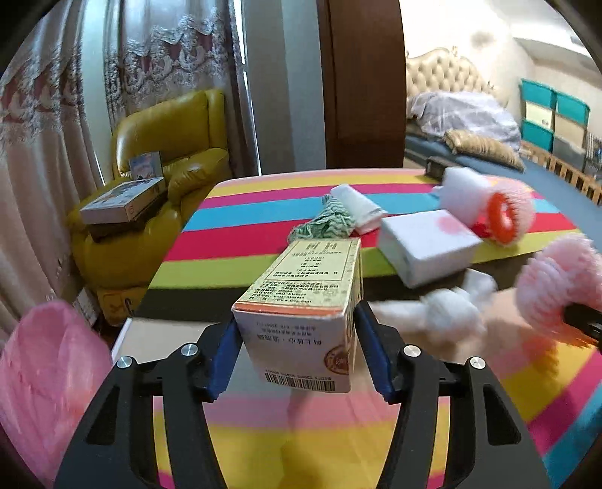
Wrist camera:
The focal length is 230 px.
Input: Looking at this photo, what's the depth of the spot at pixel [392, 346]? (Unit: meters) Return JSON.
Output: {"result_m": 0.079}
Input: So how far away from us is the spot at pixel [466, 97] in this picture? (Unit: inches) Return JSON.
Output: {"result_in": 47.8}
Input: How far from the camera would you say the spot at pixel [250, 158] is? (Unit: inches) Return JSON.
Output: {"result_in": 61.7}
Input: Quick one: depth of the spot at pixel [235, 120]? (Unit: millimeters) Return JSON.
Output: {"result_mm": 1382}
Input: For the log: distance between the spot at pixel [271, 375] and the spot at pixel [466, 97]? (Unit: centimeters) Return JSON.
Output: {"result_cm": 215.6}
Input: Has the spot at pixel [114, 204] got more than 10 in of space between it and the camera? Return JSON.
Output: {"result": true}
